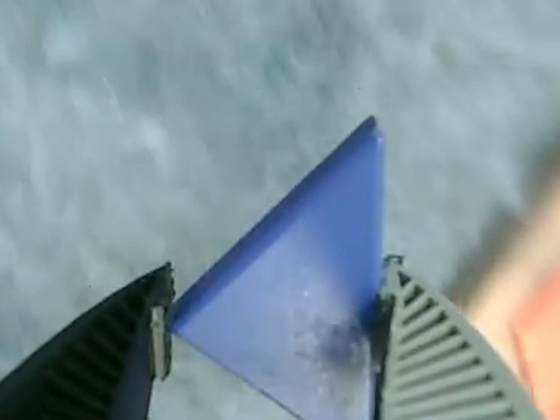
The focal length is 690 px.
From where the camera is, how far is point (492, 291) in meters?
0.154

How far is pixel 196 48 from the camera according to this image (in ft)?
0.431

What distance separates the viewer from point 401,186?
14.8cm

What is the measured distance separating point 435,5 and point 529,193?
47mm

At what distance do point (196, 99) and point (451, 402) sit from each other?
74 mm

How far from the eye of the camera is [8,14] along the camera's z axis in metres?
0.126

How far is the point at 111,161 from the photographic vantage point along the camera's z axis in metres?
0.143

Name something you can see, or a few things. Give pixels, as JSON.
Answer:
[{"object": "dark blue triangle", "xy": [300, 283]}]

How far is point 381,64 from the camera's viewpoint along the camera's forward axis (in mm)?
134

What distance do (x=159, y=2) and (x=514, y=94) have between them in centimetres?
7.0

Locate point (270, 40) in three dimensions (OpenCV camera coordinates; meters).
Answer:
(-0.002, -0.032, 0.131)

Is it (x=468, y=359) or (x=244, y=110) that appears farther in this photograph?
(x=244, y=110)

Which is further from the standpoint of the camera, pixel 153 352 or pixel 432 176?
pixel 432 176

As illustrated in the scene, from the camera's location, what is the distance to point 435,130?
142mm

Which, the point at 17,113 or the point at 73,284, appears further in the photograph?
the point at 73,284

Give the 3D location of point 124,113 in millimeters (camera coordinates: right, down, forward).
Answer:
(-31, -19, 138)

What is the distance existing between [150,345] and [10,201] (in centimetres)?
5.6

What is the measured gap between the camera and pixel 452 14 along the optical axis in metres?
0.130
